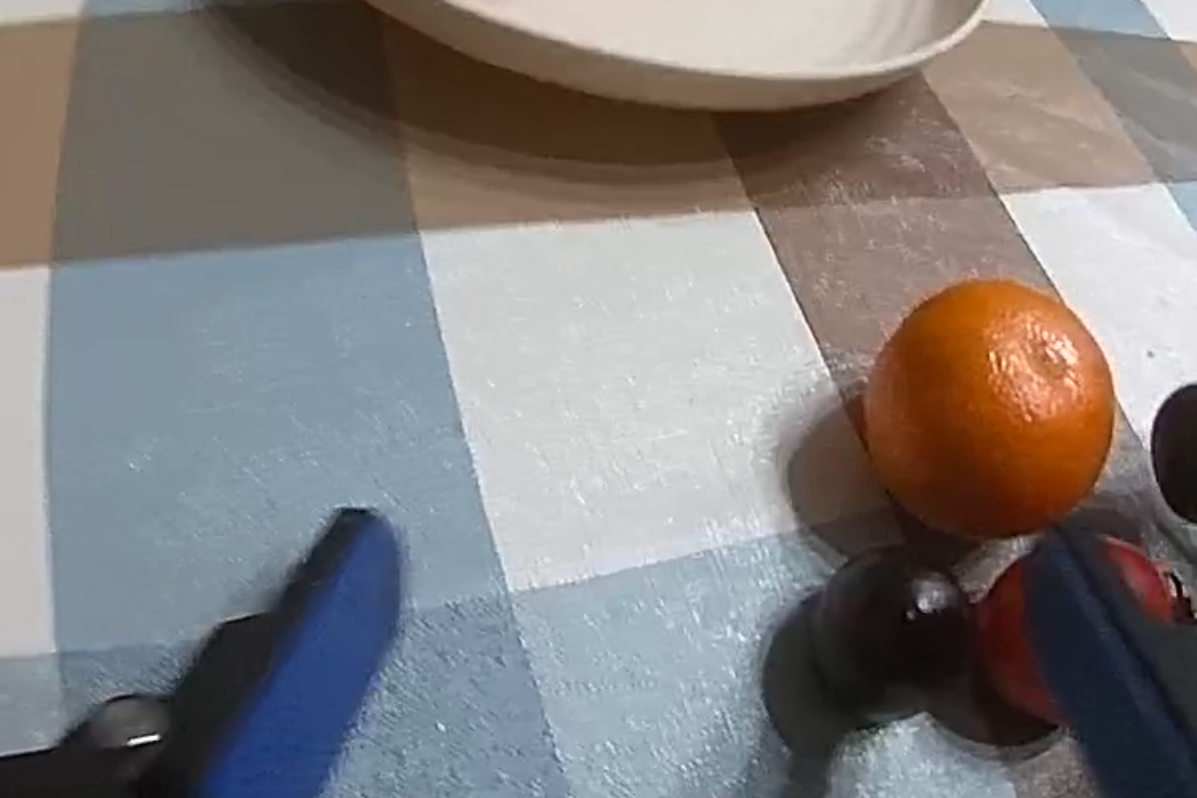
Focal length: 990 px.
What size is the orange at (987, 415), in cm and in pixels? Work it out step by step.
True size ≈ 4.0 cm
Opposite edges: (987, 281), (987, 537)
Size in pixels = 537 - 281 = 256 px
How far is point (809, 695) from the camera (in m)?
0.136
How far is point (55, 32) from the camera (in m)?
0.164
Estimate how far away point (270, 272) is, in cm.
15.1
